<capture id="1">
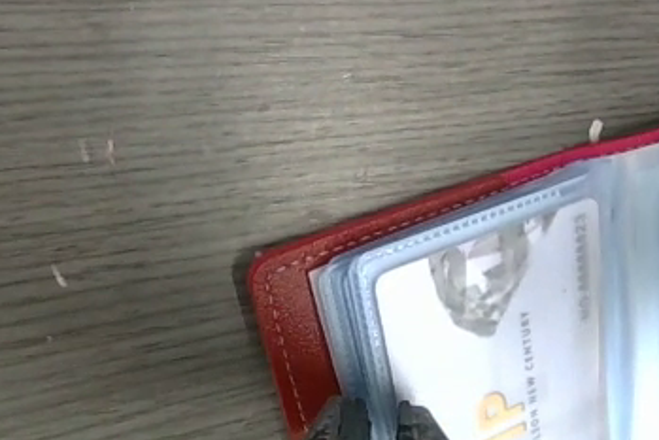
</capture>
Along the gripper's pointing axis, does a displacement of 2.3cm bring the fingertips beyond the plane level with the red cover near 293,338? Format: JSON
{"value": true}
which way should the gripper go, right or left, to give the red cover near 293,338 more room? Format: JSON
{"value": "right"}
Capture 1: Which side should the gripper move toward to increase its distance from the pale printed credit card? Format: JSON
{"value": "left"}
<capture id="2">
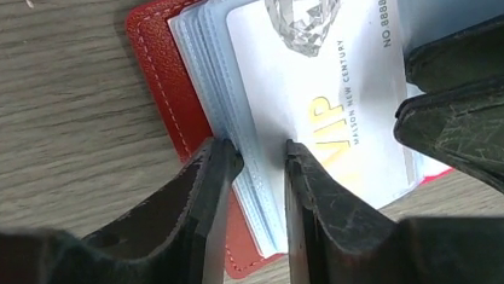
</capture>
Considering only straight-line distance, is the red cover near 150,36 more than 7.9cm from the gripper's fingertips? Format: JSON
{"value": false}
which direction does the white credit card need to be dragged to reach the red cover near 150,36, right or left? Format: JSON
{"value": "left"}
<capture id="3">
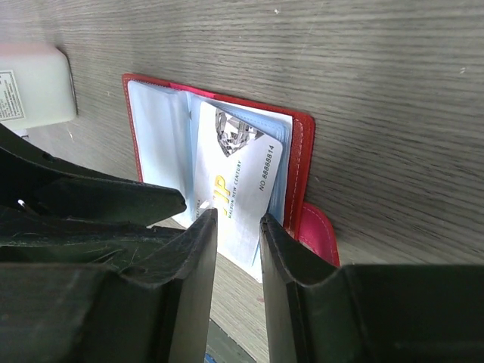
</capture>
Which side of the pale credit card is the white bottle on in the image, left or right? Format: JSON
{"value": "left"}
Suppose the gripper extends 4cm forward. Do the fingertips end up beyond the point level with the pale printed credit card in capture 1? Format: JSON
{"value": true}
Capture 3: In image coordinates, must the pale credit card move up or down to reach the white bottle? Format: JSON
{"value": "up"}
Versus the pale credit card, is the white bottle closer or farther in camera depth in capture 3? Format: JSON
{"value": "farther"}
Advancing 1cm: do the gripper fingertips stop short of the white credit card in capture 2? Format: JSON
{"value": true}
